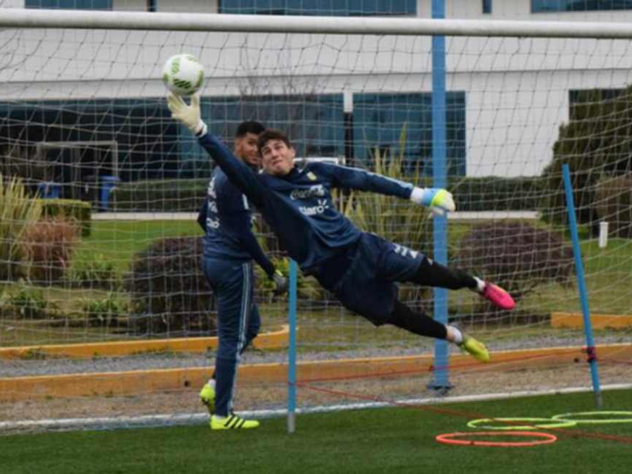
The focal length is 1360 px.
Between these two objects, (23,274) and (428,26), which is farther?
(23,274)

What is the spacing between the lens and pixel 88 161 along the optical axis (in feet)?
40.1

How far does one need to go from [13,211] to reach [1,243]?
1.08 meters

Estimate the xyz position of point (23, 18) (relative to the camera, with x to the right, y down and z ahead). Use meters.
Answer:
(-1.95, -1.46, 9.05)

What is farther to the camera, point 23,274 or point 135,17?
point 23,274

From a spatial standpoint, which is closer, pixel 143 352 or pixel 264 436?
pixel 264 436

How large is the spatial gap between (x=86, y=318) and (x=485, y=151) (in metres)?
4.20

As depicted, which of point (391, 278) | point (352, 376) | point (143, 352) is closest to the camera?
point (391, 278)

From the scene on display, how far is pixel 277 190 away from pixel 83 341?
5642mm

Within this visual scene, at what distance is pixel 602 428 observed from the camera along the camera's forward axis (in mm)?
9669

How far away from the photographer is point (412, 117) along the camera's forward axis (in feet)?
64.6

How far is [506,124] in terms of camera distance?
14067 millimetres

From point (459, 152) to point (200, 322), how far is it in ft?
10.5

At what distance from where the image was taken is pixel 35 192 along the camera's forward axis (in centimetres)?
1720

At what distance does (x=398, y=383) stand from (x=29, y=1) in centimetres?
779

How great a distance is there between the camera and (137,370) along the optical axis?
40.5 ft

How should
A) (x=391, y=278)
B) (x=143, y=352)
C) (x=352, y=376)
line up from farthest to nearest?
1. (x=143, y=352)
2. (x=352, y=376)
3. (x=391, y=278)

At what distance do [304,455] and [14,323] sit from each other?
4.87 meters

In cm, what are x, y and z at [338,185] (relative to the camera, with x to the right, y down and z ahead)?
(15, -33, 886)

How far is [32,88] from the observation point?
11.6m

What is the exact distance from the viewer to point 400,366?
42.2 ft

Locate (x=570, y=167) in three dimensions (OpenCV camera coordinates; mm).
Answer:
(2807, -773, 15140)

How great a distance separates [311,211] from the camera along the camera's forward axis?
868 cm
